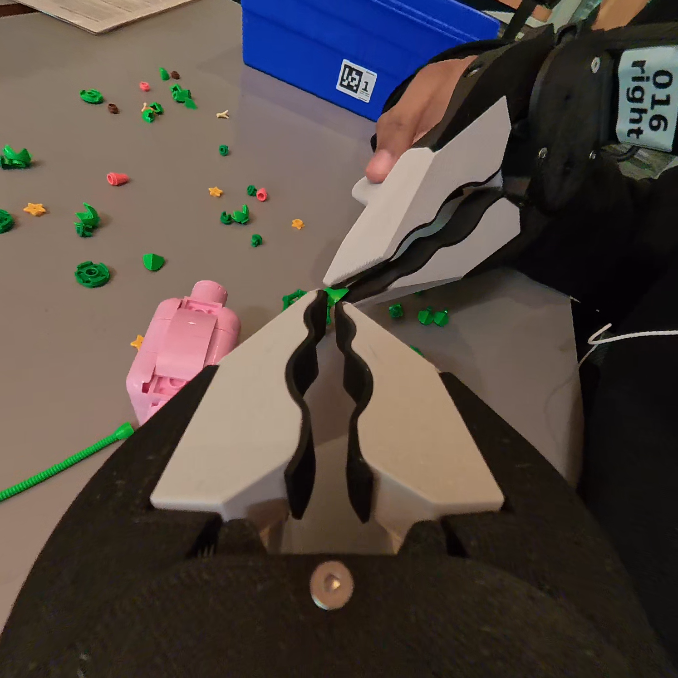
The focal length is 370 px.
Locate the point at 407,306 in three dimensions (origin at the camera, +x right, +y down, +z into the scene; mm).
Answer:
(50, -25, 263)

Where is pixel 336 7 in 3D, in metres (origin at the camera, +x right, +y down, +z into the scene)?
(-0.002, -0.326, 0.354)

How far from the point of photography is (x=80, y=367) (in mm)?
172

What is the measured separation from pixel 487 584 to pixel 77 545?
0.205 feet

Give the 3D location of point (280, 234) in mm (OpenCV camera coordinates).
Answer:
(-43, -78, 269)

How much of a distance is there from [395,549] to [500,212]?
0.157 meters

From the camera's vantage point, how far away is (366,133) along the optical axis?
40.6 cm

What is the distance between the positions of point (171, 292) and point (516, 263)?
0.916 ft

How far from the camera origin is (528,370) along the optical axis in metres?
0.260

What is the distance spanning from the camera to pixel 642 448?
18.8cm

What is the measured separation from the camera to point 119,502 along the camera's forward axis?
0.211ft

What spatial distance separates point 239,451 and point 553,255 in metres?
0.331

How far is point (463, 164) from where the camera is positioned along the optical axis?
0.147 meters

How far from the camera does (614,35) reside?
0.165 metres

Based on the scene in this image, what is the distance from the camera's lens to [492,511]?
2.52 inches

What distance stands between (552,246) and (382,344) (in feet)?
0.902

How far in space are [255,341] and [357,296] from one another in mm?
59

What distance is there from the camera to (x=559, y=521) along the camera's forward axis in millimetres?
62
